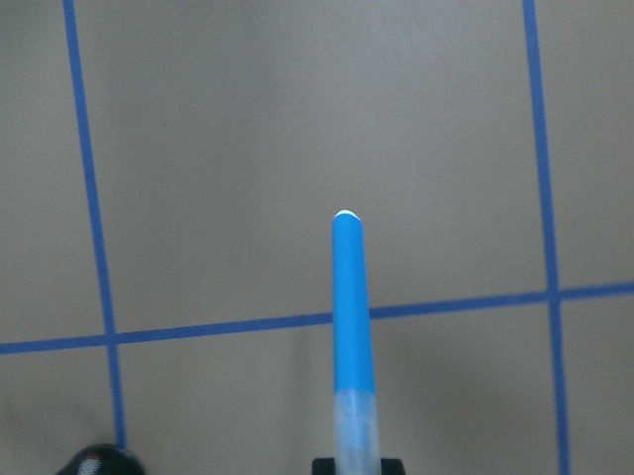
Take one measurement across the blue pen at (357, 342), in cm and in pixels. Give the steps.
True size ≈ 1.4 cm
Opposite edges: (334, 344), (370, 341)
Size in the image = √((370 − 334)² + (344 − 341)²) = 36 px
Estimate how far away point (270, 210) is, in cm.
37.6
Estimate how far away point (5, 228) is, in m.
0.381
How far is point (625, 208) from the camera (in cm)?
37.1
